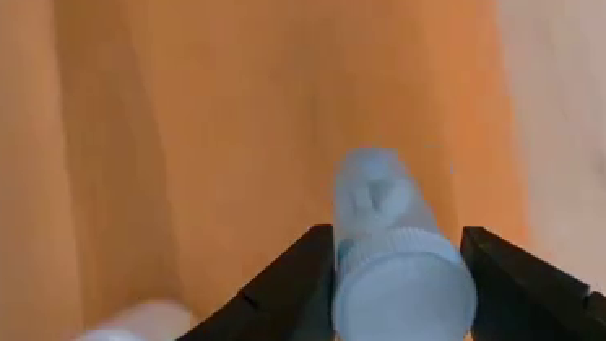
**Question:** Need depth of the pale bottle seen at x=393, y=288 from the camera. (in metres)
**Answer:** I'd say 0.089 metres.

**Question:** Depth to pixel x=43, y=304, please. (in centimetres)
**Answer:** About 23.9 centimetres from the camera.

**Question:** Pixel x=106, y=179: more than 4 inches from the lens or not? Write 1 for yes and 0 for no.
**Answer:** 1

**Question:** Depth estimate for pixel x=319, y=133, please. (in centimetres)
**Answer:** Its depth is about 22.9 centimetres.

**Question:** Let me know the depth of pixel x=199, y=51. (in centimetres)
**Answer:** It's 23.5 centimetres away.

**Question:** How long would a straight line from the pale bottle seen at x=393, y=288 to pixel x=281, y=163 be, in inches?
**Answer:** Somewhere around 5.7 inches.

